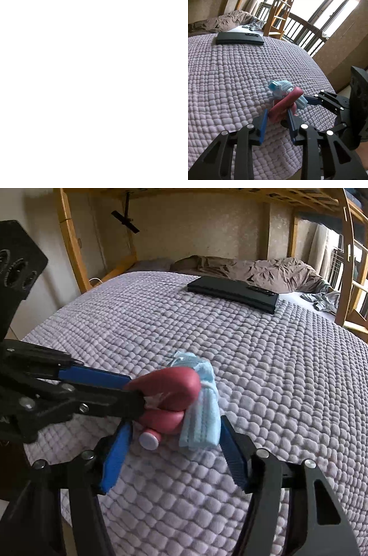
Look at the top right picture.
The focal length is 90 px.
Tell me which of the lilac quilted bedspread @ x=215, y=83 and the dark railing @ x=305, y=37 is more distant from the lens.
The dark railing
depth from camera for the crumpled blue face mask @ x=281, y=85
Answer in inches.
5.0 inches
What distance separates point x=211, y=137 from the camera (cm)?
7.1 centimeters
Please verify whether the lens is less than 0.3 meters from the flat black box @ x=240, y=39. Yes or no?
Yes
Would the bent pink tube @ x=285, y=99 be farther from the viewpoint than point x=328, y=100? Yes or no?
No
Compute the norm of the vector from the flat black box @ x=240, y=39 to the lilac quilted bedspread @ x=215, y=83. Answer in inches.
5.8 inches
